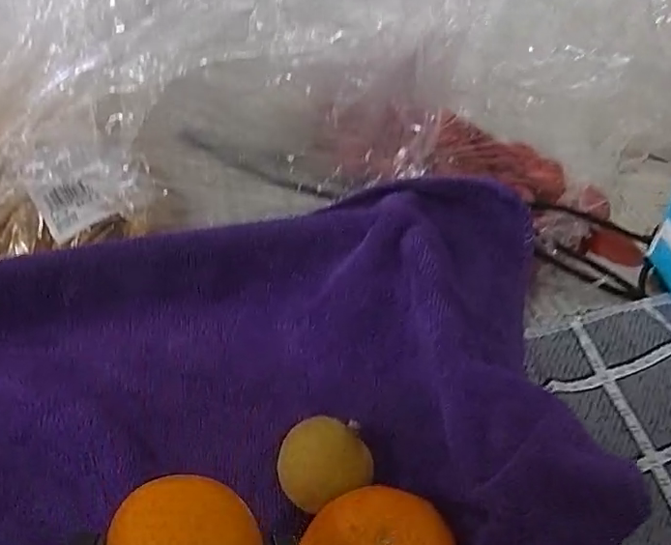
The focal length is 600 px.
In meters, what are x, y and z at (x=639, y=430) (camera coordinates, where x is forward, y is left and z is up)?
(0.194, -0.115, -0.049)

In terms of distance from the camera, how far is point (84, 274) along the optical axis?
0.712 ft

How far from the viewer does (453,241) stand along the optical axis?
9.17 inches

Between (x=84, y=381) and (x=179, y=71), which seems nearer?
(x=84, y=381)

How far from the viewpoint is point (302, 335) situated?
21.6 cm

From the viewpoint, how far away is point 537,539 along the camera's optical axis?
0.124m

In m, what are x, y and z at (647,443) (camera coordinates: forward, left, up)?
(0.190, -0.116, -0.053)

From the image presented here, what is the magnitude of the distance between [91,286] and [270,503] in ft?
0.371

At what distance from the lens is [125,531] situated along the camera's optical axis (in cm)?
9.8

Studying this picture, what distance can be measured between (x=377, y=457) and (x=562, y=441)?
62 mm

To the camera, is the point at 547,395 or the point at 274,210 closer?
the point at 547,395

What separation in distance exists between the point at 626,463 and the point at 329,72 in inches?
6.91

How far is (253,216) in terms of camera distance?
0.858 ft

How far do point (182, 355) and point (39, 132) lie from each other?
125 millimetres

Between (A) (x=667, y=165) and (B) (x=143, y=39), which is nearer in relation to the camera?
(B) (x=143, y=39)

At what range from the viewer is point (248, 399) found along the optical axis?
196 millimetres

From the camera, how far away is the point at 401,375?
0.194 metres

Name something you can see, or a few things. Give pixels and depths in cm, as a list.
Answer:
- small pale yellow fruit [324, 464]: 15.1 cm
